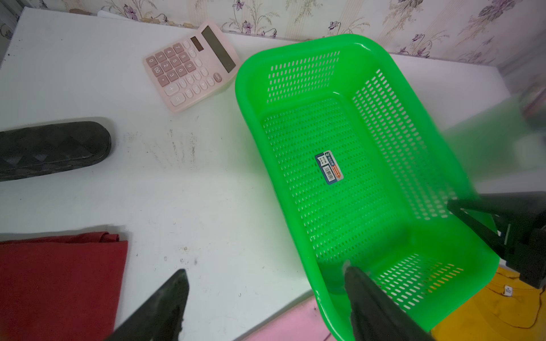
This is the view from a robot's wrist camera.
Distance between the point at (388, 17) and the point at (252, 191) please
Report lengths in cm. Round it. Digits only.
48

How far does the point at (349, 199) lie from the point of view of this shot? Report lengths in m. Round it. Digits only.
0.33

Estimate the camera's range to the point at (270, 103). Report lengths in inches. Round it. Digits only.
13

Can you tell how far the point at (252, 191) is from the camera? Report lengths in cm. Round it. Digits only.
31

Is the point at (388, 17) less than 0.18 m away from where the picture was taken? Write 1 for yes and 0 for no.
0

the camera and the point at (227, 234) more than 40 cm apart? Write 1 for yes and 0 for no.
0

